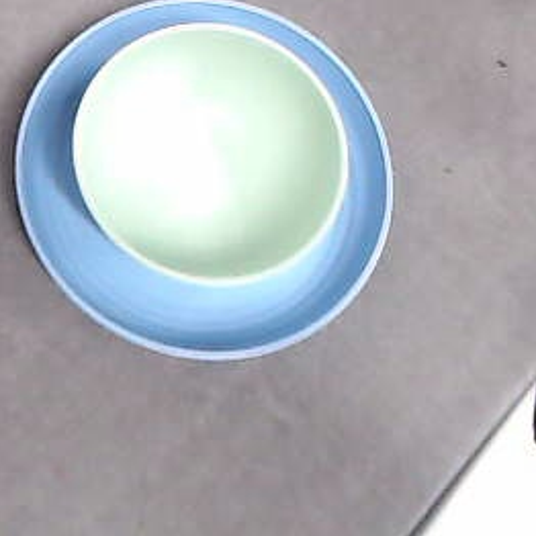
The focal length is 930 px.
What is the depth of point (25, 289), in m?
0.476
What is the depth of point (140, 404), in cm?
46.7
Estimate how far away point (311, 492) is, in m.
0.466
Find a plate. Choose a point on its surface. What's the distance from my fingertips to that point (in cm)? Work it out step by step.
Where the fingertips would meet: at (203, 401), depth ≈ 12.3 cm
Plate: at (54, 224), depth ≈ 47.9 cm
Forward = object depth - fingertip depth = 47.9 - 12.3 = 35.6 cm
Right of the fingertips ≈ -7.4 cm
Down from the fingertips ≈ -0.6 cm
Straight-line distance = √(forward² + right² + down²) = √(35.6² + (-7.4)² + (-0.6)²) = 36.4 cm
